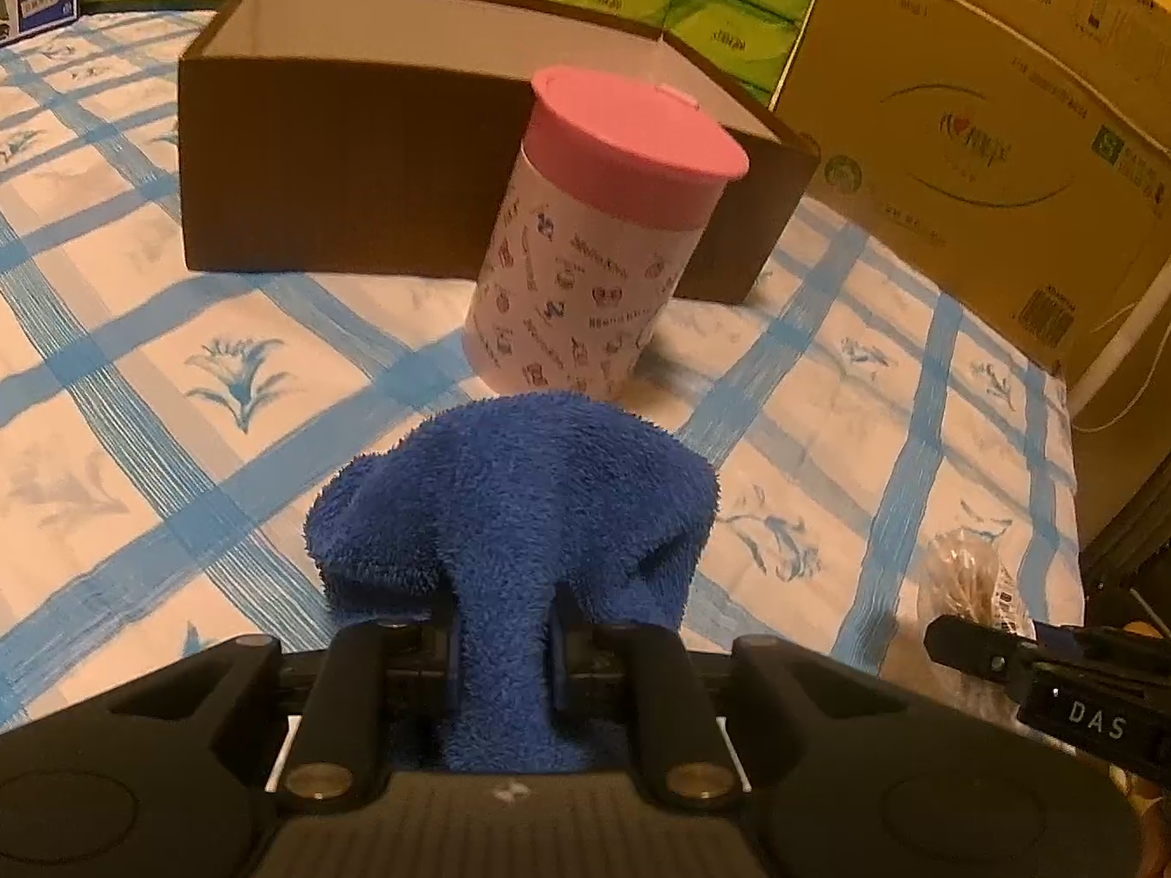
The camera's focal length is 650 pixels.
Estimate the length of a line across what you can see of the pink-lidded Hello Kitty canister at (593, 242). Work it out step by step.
Physical span ≈ 8.1 cm
Endpoints: (496, 216), (685, 268)
Span in the image = √((685 − 496)² + (268 − 216)²) = 196 px
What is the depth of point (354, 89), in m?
0.248
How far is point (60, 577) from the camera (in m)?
0.186
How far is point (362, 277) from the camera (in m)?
0.329
